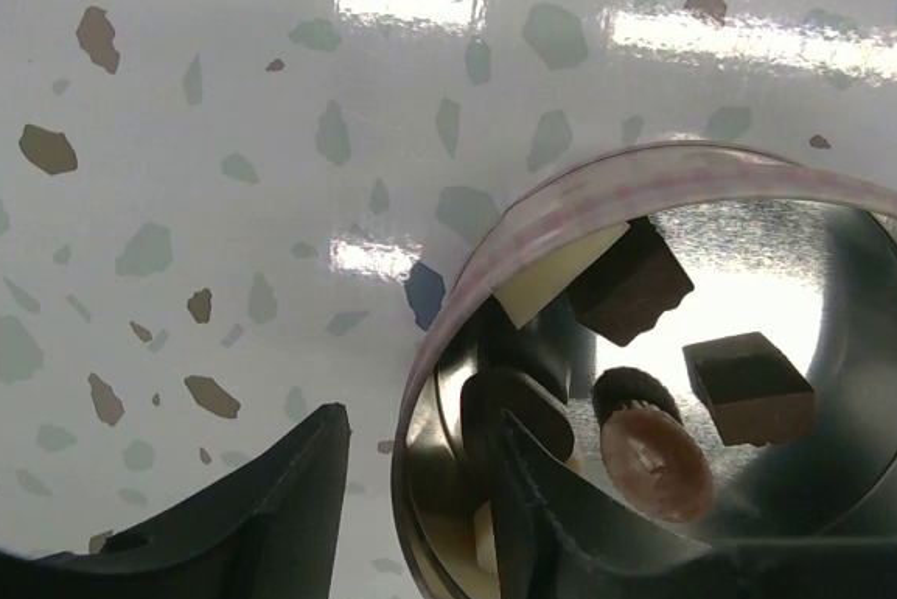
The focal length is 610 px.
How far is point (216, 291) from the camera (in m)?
0.192
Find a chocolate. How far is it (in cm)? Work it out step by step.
Position in the image: (757, 397)
Endpoints: (740, 335), (764, 443)
Apparent size = √((764 - 740)² + (443 - 335)²) = 111 px
True size ≈ 2.8 cm
Depth = focal length × true size / apparent size = 610 × 2.8 / 111 = 15.4 cm
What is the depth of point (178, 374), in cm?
20.6
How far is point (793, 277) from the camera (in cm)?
15.2
